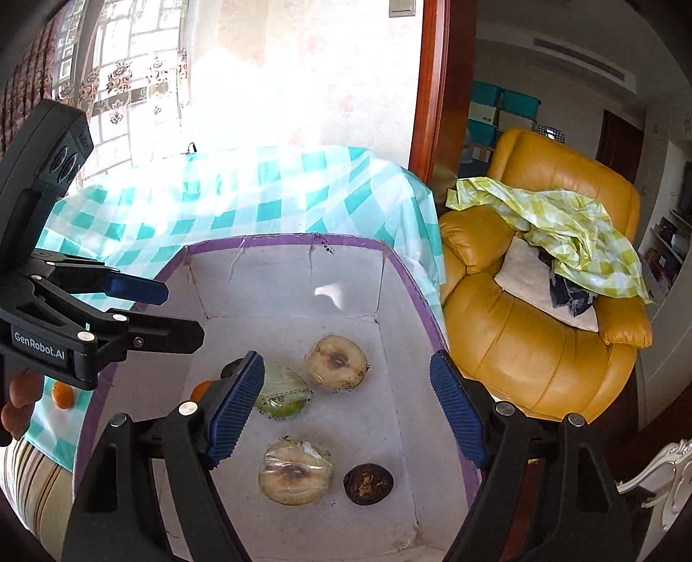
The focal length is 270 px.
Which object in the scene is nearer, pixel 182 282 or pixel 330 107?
pixel 182 282

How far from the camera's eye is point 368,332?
1.092 ft

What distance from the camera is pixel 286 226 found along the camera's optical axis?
20.83 inches

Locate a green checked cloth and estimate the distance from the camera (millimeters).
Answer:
[562, 225], 692 millimeters

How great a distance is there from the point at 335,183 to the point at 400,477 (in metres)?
0.52

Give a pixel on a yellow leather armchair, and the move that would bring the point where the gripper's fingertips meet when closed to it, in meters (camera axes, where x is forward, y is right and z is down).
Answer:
(519, 337), offset (0.514, 0.492, 0.109)

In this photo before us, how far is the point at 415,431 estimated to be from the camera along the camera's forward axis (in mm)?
199

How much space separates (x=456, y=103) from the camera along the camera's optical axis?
598 millimetres

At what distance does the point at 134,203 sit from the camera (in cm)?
53.1

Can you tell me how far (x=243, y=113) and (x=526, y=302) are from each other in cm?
132.8

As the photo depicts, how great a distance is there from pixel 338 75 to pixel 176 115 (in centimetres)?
99.5

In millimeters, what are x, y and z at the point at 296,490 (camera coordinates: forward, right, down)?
(161, -40, 159)

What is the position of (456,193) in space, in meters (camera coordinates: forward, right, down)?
(0.845, 0.383, -0.329)

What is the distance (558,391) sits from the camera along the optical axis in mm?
551

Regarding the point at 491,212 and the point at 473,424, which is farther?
the point at 491,212

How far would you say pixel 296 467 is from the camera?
177mm

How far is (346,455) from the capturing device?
8.36 inches

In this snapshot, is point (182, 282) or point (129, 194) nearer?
point (182, 282)

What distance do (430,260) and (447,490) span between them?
0.896ft
